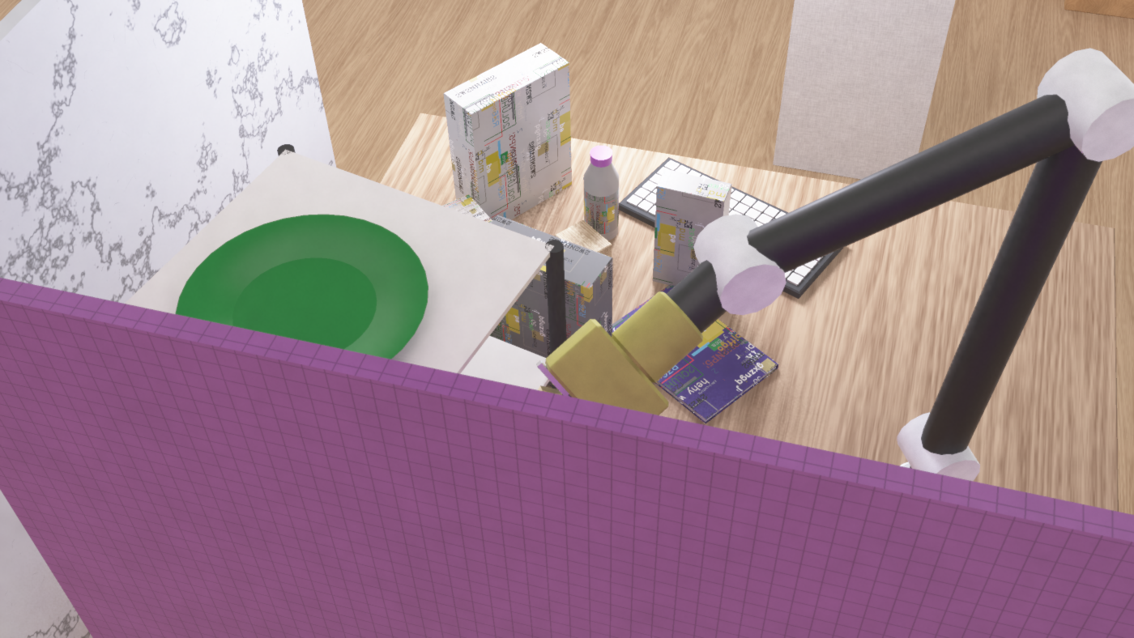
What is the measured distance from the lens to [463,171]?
1713 mm

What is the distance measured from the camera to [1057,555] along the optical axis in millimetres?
769

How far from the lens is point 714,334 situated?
5.332ft

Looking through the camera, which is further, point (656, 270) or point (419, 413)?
point (656, 270)

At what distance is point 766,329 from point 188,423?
0.890 metres

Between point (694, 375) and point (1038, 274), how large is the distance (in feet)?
1.727

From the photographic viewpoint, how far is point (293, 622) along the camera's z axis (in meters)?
1.158

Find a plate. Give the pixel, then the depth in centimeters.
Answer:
[314, 284], 119.9 centimeters

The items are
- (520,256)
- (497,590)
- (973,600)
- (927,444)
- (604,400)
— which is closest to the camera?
(973,600)

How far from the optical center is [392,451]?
0.896 metres

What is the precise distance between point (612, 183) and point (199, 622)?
79.4 cm

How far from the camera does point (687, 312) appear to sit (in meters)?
1.136

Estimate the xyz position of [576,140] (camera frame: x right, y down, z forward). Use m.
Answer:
(0.014, -0.275, 1.912)

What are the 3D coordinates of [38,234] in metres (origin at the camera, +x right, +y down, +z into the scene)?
(-0.584, -0.094, 1.375)

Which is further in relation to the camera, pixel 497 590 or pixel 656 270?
pixel 656 270

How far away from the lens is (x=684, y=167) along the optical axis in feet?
6.034

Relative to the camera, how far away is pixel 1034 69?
3306 mm

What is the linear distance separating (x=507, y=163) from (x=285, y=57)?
1.355 feet
